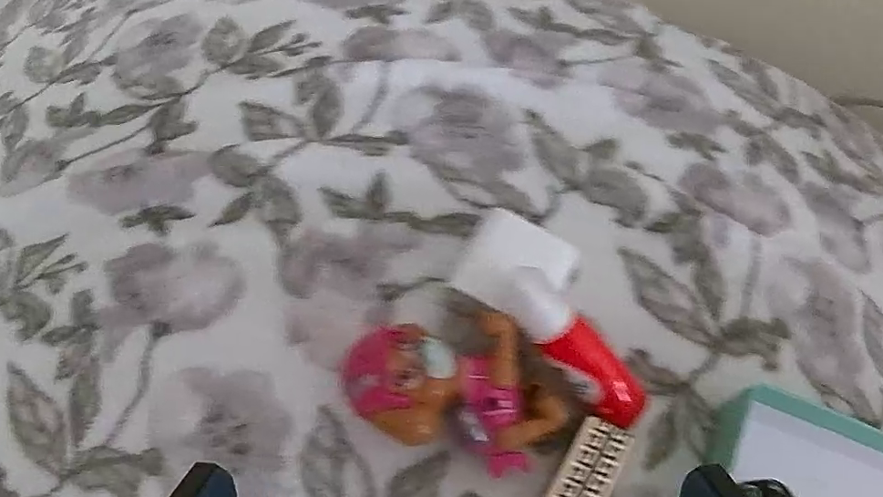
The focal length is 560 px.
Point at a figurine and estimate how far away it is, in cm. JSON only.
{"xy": [408, 384], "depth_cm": 18.9}
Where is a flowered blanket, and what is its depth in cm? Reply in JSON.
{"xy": [79, 240], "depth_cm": 22.3}
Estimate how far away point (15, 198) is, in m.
0.229
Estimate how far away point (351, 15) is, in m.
0.316
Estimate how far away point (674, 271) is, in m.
0.256
